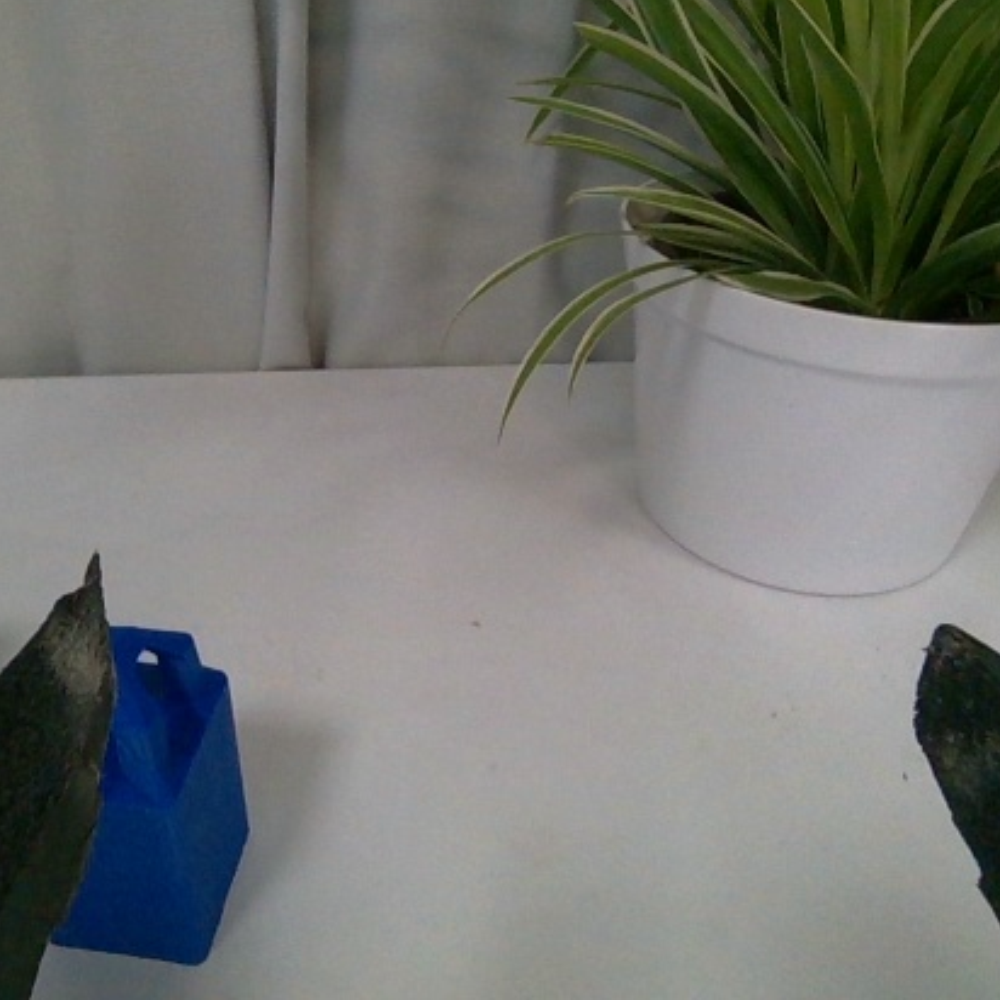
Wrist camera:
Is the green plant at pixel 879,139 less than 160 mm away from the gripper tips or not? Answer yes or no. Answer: No.
